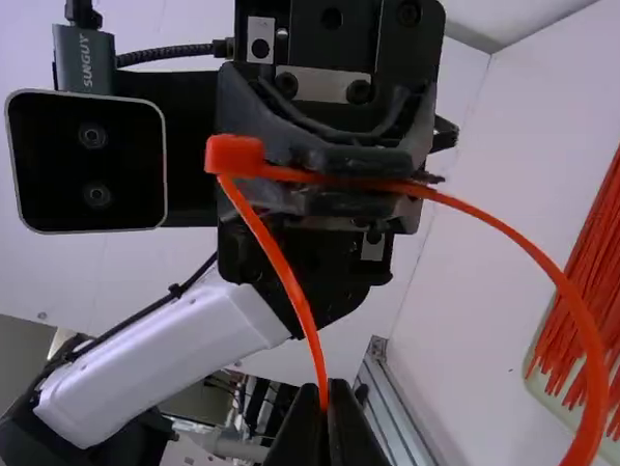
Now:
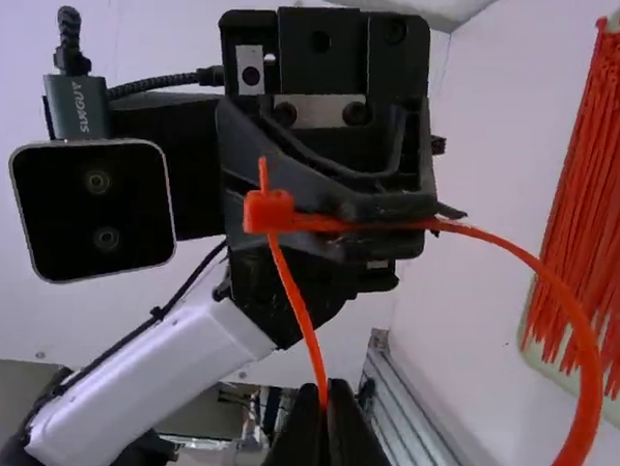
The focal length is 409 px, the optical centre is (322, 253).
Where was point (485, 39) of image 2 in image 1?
[527, 65]
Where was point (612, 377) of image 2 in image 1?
[617, 417]
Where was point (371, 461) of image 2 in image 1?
on the gripper
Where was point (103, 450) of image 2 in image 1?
[111, 421]
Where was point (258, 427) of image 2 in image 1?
[240, 415]
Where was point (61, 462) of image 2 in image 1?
[69, 427]
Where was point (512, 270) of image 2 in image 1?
[525, 298]
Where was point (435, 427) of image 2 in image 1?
[425, 441]
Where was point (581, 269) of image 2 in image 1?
[598, 307]
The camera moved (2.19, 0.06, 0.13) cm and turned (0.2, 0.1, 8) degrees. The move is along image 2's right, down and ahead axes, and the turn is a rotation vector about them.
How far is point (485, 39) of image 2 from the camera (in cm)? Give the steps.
In image 1: (527, 65)
Lens distortion: small
Corrected for the turn = (527, 65) rotated by (-0.2, -0.1, -8) degrees = (498, 40)
Disparity in x = 498 − 485 = 13 px
Pixels from centre = 498 − 322 = 176 px
Depth = (focal length × move right − pixels from centre × move ahead) ÷ disparity = (409 × 2.19 − 176 × 0.13) ÷ 13 = (895.71 − 22.88) ÷ 13 = 872.83 ÷ 13 = 67.1 cm
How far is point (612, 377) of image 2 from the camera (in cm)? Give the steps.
In image 1: (617, 417)
Lens distortion: small
Corrected for the turn = (617, 417) rotated by (-0.2, -0.1, -8) degrees = (636, 376)
Disparity in x = 636 − 612 = 24 px
Pixels from centre = 636 − 322 = 314 px
Depth = (focal length × move right − pixels from centre × move ahead) ÷ disparity = (409 × 2.19 − 314 × 0.13) ÷ 24 = (895.71 − 40.82) ÷ 24 = 854.89 ÷ 24 = 35.6 cm
